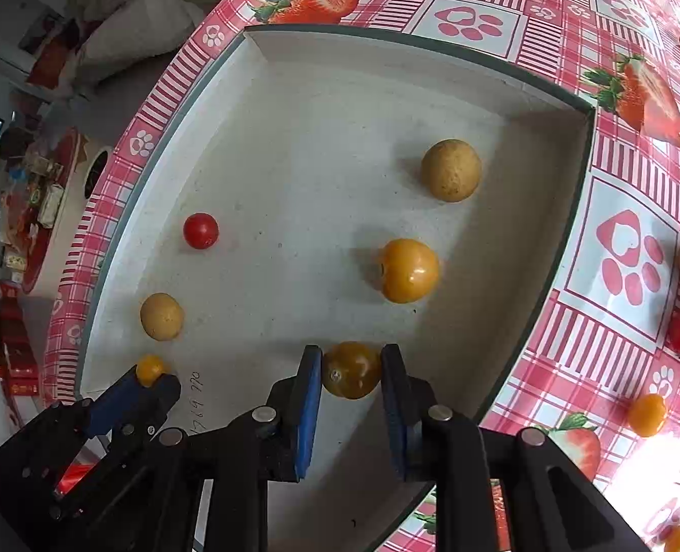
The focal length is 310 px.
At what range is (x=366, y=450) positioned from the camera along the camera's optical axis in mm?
125

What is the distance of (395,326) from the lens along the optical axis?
0.424ft

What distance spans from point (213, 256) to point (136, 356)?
98mm

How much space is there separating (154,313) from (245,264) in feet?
0.189

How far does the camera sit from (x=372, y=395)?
0.420ft

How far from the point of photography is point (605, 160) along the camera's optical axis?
0.355 ft

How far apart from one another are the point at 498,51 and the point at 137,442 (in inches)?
11.19

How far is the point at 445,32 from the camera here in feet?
0.486

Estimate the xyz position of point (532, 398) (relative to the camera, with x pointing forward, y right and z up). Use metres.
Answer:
(0.108, 0.082, -0.053)

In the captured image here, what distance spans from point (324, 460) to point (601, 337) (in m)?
0.141

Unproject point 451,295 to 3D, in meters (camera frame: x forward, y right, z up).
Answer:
(0.124, 0.046, -0.008)

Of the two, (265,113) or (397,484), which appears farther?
(265,113)

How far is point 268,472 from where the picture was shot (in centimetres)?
6.4

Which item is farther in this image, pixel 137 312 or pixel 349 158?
pixel 137 312

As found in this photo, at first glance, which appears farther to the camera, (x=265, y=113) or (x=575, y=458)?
(x=265, y=113)

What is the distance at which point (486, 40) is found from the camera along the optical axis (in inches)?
5.46

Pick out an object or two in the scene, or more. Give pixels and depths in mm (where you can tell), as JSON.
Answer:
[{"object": "yellow-orange tomato", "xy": [351, 370], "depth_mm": 109}, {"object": "tablecloth", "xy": [625, 255]}, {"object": "orange tomato", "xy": [409, 270], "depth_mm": 110}]

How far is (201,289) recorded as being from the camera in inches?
6.46
